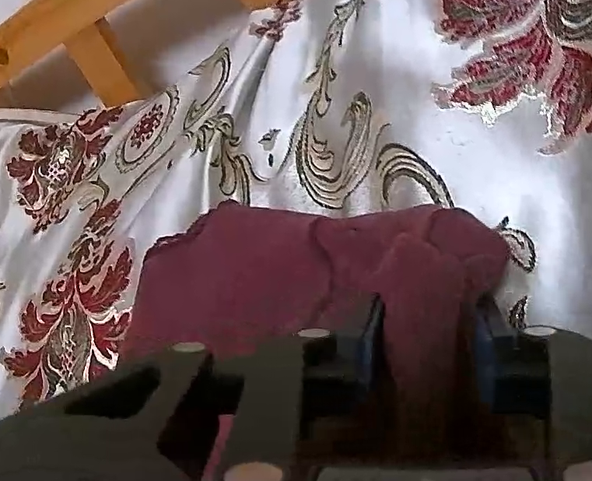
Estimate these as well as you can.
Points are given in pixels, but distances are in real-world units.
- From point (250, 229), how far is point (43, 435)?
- 17.7 cm
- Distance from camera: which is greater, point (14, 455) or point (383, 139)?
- point (383, 139)
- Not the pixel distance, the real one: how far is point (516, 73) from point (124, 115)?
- 41.1 cm
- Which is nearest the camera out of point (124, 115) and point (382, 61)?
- point (382, 61)
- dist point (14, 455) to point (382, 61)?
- 23.6 cm
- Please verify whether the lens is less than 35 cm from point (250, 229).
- yep
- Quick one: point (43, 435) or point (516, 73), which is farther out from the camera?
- point (516, 73)
